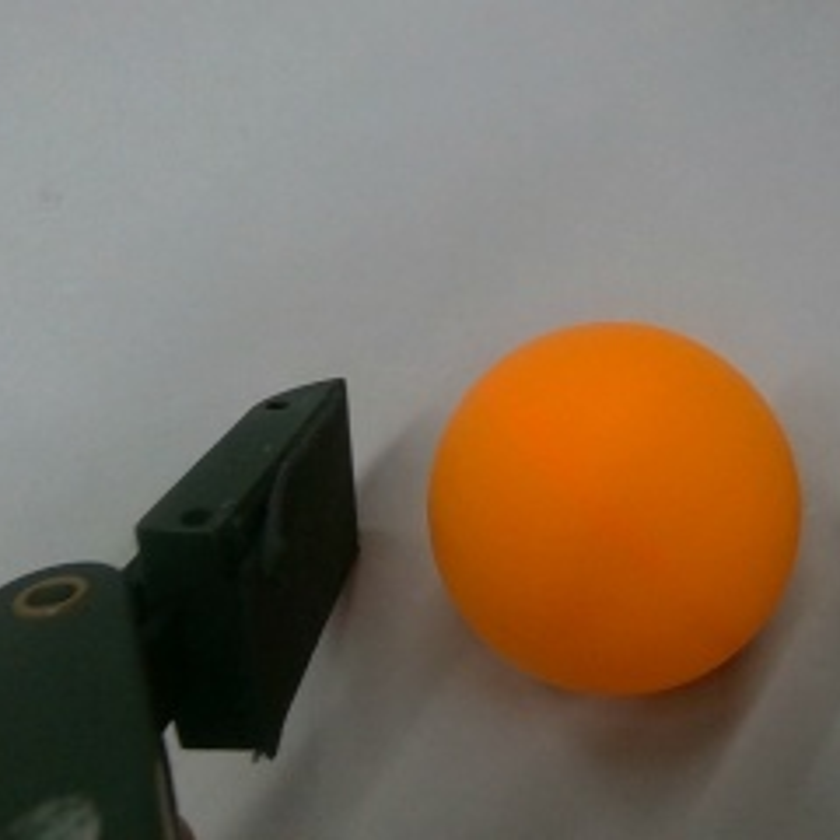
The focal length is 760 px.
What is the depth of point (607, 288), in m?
0.126
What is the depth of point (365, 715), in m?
0.094
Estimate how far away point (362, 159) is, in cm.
14.0
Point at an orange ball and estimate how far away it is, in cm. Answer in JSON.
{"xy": [614, 509], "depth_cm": 6.9}
